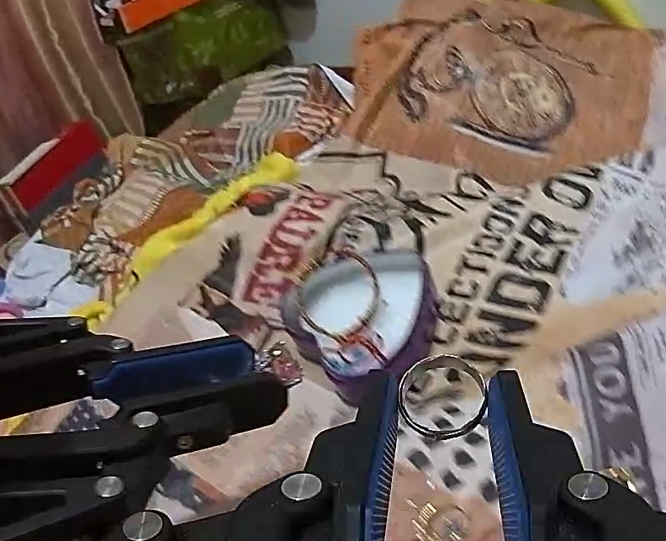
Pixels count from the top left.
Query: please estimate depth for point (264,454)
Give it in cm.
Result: 29.1
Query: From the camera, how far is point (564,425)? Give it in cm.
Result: 21.2
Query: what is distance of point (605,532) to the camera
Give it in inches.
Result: 2.4
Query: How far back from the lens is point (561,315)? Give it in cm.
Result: 29.2
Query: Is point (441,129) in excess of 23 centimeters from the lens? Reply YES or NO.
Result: YES
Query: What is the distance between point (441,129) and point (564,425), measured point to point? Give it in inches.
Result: 16.4
